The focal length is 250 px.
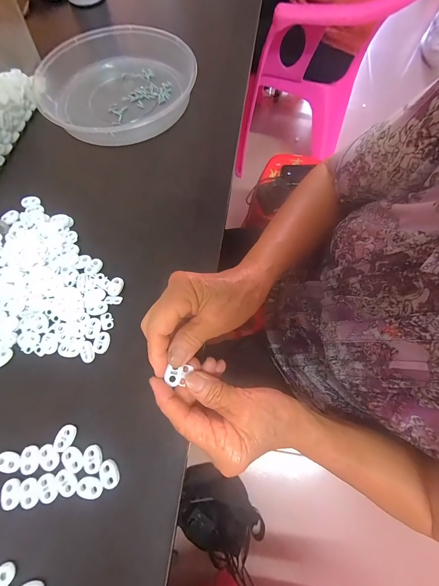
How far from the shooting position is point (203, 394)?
0.692 feet

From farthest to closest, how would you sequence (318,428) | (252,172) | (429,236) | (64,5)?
(252,172)
(64,5)
(318,428)
(429,236)

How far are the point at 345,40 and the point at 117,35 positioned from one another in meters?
0.811

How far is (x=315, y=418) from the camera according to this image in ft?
0.737

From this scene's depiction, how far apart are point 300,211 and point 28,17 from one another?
0.703 m

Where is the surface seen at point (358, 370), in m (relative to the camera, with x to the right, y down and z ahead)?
(0.136, 0.076, 0.246)

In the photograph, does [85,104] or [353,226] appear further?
[85,104]

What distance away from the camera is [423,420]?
0.212m

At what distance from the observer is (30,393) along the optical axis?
25.1cm

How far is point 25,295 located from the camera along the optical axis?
279 millimetres

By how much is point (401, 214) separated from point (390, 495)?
0.263 metres

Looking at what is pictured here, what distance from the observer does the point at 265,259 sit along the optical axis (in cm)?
23.3

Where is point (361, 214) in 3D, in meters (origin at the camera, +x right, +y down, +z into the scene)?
(0.147, -0.082, 0.260)

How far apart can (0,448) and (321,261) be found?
0.386 metres

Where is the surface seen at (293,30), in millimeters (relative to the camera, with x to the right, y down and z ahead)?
(228, -802, 768)

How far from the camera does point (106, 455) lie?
0.232m

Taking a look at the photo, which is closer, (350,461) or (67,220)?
(350,461)

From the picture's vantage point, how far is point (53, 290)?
0.282 metres

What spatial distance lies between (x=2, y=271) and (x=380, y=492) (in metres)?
0.462

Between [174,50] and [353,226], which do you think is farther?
[174,50]

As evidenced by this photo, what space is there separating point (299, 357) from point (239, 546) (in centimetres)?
83.4

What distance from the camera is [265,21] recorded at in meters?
0.833

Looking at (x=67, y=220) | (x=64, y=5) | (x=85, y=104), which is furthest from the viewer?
(x=64, y=5)
